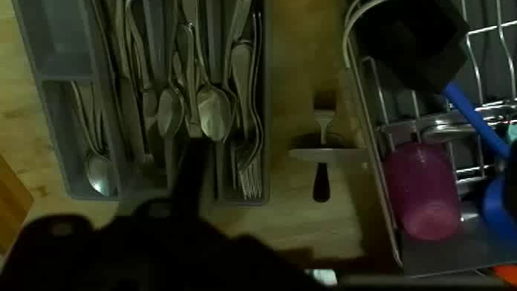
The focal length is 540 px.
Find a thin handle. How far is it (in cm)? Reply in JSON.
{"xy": [320, 187], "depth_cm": 71.3}
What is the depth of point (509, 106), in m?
0.549
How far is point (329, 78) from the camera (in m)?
0.617
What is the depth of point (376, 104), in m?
0.562
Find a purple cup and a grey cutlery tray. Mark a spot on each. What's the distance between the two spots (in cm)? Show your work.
Purple cup: at (419, 177), depth ≈ 55.6 cm
Grey cutlery tray: at (62, 38), depth ≈ 60.6 cm
Difference in the image plane ≈ 40.8 cm
Depth difference = 60.6 - 55.6 = 5.0 cm
Straight-line distance = sqrt(difference in the image plane^2 + depth difference^2) = sqrt(40.8^2 + 5.0^2) = 41.1 cm
